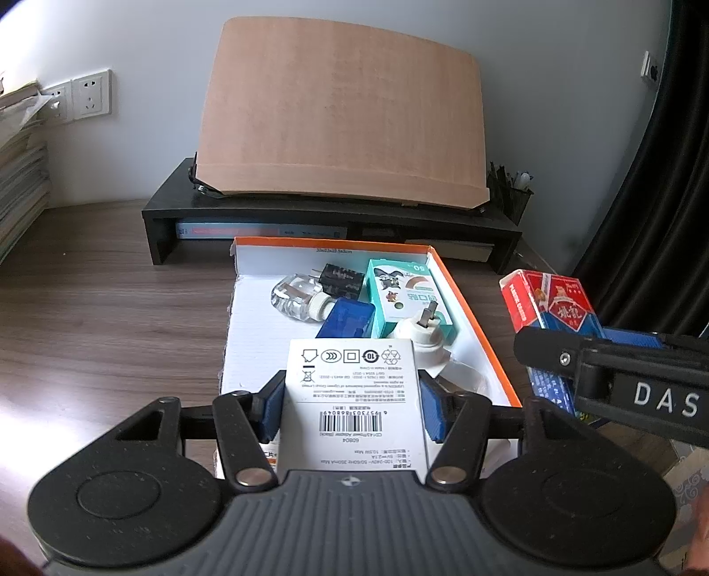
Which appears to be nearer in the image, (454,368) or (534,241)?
(454,368)

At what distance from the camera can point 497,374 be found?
255mm

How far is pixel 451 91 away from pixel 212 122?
0.332 metres

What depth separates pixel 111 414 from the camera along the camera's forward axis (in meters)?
0.208

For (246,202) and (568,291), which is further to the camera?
(246,202)

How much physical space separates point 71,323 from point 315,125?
36.8cm

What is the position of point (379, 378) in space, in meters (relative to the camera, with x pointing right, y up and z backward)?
(0.011, -0.032, -0.135)

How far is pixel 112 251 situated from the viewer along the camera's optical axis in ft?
1.189

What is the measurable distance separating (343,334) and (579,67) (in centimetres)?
71.3

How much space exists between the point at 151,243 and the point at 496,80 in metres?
0.603

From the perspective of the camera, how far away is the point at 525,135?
0.528m

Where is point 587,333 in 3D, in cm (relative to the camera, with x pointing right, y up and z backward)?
(12.6, -1.6, -14.4)

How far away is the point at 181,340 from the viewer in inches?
11.09

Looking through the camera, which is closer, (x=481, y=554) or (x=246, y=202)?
(x=481, y=554)

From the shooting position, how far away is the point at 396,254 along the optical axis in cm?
37.8

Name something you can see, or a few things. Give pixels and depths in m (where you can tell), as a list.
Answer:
- orange-edged tray (481, 337): 0.282 m
- white plug (421, 337)
- dark adapter (341, 279): 0.349 m
- table (111, 310): 0.288 m
- black riser (333, 217): 0.360 m
- blue case (348, 321): 0.250 m

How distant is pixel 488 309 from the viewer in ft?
1.285

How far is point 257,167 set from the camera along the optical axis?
0.343 metres
